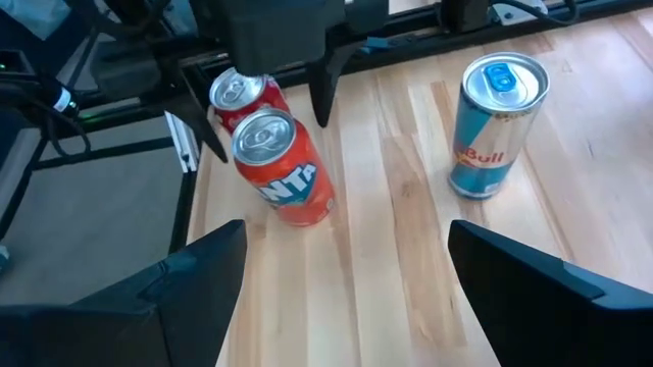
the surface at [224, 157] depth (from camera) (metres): 0.254
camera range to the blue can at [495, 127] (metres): 0.222
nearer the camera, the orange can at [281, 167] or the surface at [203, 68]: orange can at [281, 167]
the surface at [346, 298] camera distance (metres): 0.306
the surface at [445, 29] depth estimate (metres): 0.408
